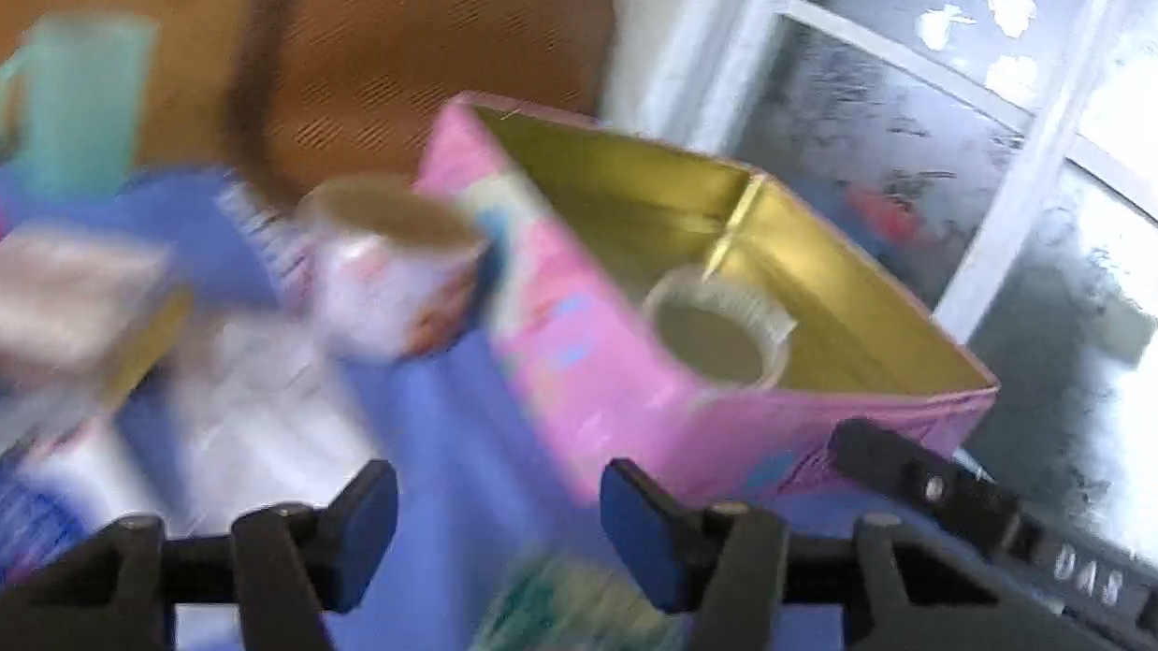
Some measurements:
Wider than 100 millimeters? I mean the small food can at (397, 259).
no
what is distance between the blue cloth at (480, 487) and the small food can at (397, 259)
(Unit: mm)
My estimate is 100 millimeters.
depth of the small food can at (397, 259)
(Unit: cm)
28.7 centimeters.
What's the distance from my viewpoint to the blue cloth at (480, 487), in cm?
Somewhere near 25.5 centimeters.
